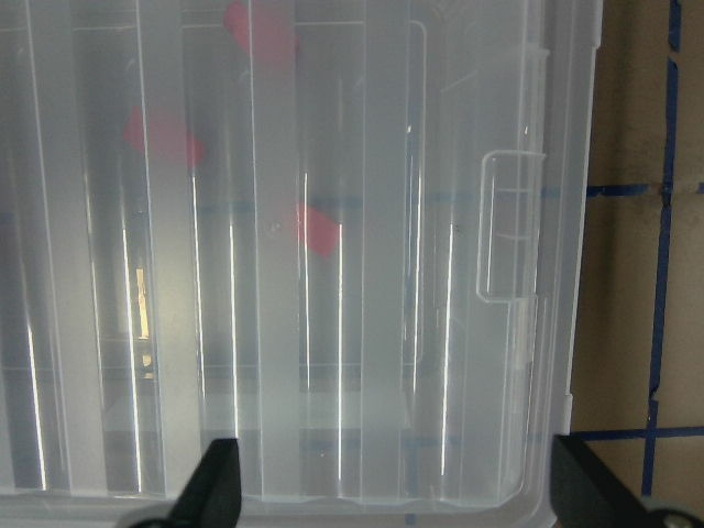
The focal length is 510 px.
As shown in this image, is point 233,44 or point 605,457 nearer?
point 233,44

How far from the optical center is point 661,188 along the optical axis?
0.46 metres

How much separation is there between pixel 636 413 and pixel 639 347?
68mm

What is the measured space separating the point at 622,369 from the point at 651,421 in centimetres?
6.5

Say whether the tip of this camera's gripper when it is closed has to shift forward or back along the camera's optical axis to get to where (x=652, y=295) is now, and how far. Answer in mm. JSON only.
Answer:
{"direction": "forward", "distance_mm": 319}

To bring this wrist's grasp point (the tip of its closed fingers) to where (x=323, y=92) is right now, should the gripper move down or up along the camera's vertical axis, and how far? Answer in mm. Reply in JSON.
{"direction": "up", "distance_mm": 155}

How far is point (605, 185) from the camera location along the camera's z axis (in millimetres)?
462

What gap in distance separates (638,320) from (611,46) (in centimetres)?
25.2

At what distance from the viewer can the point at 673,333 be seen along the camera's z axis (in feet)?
1.59

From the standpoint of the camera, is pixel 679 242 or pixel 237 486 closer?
pixel 237 486

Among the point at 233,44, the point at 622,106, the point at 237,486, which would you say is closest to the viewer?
the point at 237,486

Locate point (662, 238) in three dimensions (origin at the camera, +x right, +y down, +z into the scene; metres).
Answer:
(0.282, -0.021, 0.470)

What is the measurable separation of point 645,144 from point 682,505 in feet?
1.20

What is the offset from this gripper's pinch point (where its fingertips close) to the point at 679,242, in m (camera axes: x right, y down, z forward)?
(0.287, -0.077, 0.311)

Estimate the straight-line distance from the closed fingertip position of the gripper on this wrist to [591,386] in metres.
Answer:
0.40

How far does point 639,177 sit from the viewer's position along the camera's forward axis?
46.1 centimetres

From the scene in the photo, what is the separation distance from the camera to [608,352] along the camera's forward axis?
488mm

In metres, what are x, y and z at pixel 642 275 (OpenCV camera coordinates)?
(0.266, 0.014, 0.475)

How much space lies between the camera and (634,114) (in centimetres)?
45.2

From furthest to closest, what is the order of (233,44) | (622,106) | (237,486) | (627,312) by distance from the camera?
(627,312) > (622,106) > (233,44) > (237,486)

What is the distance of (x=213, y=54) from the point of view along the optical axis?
0.29 meters

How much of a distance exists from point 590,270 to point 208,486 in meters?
0.44

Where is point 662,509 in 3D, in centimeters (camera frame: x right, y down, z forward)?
(6.3, 5.2, 10.5)

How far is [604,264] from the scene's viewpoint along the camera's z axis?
0.47m

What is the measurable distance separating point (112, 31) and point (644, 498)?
56.6cm

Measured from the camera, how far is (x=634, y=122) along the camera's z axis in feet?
1.49
